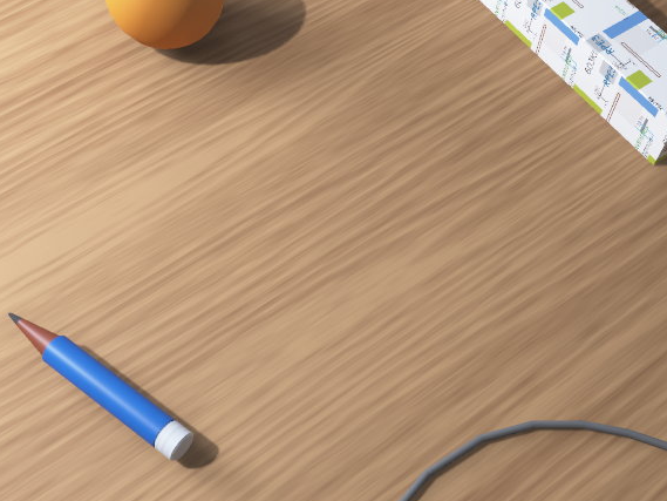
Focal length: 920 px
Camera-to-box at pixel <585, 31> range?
~53.0 centimetres

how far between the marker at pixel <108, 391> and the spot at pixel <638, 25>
~35.8 centimetres

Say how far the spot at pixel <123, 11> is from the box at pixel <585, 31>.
~26.6 centimetres

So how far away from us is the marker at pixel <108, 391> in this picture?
~43.8 centimetres

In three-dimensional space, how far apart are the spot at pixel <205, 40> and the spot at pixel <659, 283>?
~30.5 centimetres

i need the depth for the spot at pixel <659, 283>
~49.0 centimetres

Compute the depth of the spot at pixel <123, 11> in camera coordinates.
~52.8 centimetres

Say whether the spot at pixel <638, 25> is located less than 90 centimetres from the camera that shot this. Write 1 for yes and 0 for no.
1

